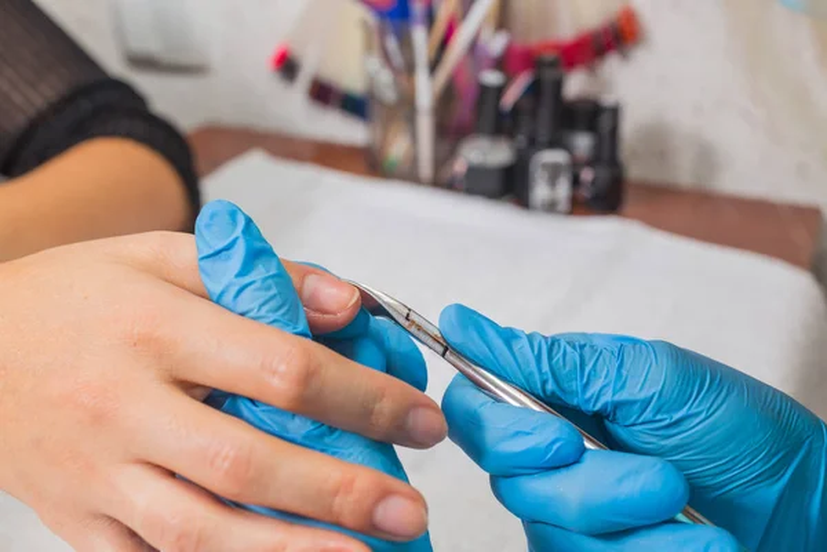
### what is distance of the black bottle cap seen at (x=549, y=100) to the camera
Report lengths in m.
0.522 m or so.

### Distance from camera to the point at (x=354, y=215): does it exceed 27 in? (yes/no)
no

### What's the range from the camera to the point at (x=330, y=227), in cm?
Estimated at 54.2 cm.

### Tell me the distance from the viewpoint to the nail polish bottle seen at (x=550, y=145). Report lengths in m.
The camera is 0.531 m from the nail polish bottle seen at (x=550, y=145).

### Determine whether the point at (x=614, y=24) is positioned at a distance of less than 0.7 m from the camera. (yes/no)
yes

